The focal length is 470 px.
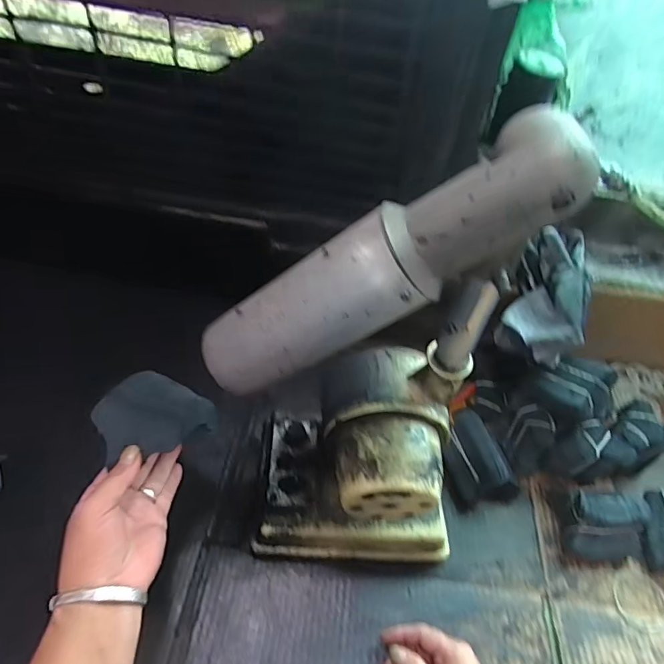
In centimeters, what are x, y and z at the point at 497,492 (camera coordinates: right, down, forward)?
(20.9, 20.3, 59.5)

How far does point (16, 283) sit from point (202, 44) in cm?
53.9

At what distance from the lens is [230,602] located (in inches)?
19.59

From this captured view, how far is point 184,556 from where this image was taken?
518 millimetres

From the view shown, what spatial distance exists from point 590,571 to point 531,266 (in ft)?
1.20

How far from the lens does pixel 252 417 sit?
628mm

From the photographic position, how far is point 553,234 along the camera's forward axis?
58.6cm

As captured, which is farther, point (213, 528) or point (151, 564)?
point (213, 528)

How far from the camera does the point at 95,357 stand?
2.945 feet

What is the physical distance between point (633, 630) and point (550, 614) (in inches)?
3.49

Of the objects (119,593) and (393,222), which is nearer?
(393,222)

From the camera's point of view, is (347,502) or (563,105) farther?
(563,105)

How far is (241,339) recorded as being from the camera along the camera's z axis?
318 mm

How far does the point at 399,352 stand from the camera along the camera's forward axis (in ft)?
1.52

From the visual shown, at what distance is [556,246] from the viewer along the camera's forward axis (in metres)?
0.58

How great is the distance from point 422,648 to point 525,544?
0.18m

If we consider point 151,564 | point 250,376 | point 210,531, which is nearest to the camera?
point 250,376

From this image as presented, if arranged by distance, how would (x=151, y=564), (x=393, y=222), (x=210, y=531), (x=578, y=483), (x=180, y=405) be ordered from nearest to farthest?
(x=393, y=222) → (x=151, y=564) → (x=180, y=405) → (x=210, y=531) → (x=578, y=483)

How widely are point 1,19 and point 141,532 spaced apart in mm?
539

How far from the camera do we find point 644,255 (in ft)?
2.30

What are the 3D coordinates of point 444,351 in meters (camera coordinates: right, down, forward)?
(0.098, 0.017, 0.409)

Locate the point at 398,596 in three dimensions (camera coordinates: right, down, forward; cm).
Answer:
(7.2, 28.8, 51.1)

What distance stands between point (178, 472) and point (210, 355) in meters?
0.17
